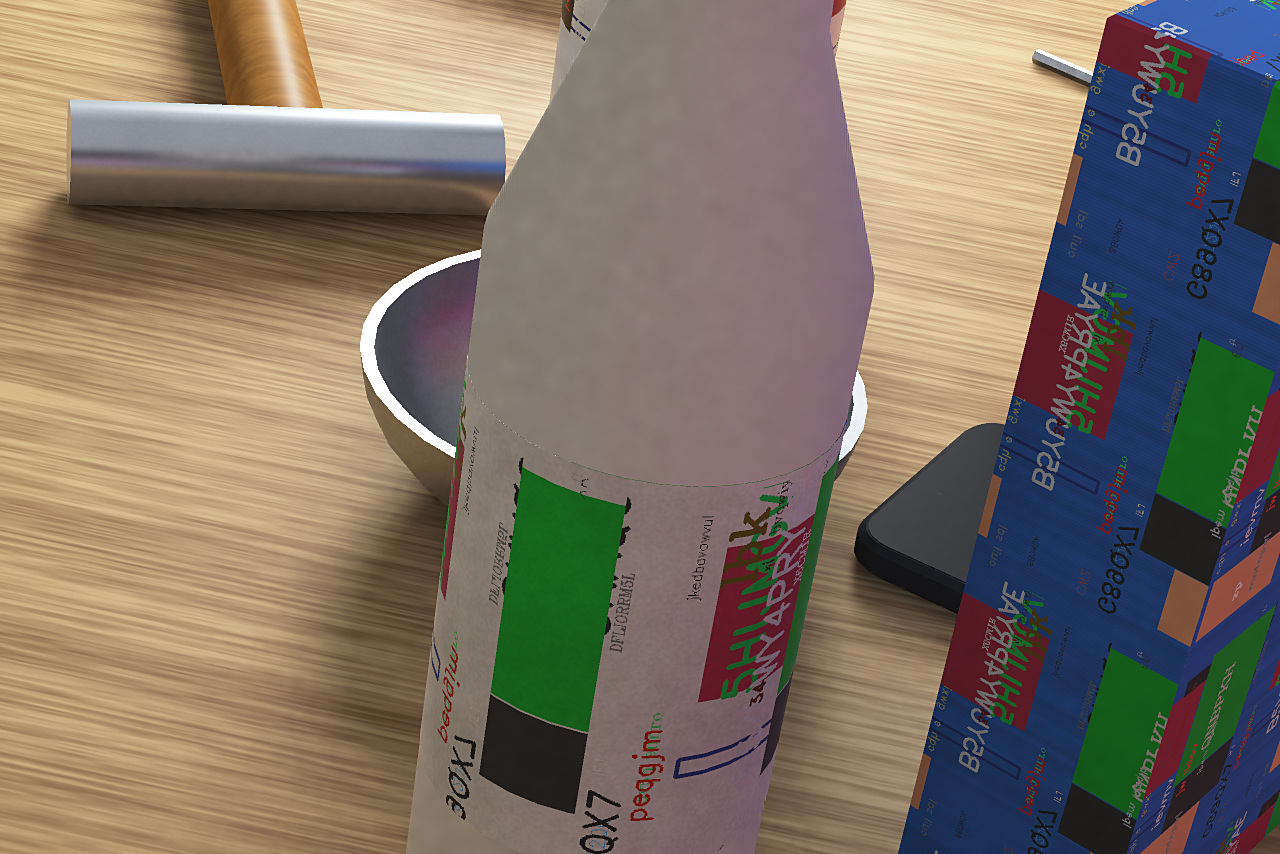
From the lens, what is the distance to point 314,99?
2.302ft

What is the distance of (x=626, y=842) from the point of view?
0.429 m

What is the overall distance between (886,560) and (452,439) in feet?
0.331

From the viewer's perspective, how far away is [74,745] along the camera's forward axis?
1.646 feet

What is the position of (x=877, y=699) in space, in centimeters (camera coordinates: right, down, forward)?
(4.9, 5.6, 55.0)

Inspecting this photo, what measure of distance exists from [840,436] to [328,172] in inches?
11.72

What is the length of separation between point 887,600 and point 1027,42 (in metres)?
0.333

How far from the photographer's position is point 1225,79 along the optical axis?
1.299 feet

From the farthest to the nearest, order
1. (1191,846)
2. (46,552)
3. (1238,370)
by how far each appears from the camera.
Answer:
1. (46,552)
2. (1191,846)
3. (1238,370)

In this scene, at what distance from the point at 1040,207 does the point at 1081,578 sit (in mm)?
331

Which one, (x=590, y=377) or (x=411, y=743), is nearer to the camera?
(x=590, y=377)

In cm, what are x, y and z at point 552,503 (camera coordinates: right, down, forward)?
(-1.3, 1.1, 39.9)

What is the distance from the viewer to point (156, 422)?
600mm

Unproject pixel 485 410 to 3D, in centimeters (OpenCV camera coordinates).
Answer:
(-2.3, -0.2, 40.5)

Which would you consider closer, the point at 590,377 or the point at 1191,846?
the point at 590,377

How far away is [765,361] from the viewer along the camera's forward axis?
0.385 m

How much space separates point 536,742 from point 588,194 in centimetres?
9.2

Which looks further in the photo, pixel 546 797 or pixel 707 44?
pixel 546 797

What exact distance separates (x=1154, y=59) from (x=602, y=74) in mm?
86

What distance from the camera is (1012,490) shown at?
17.58 inches

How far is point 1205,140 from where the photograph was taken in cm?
40.1

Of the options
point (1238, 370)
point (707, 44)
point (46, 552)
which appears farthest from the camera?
point (46, 552)

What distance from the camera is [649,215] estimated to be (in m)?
0.378
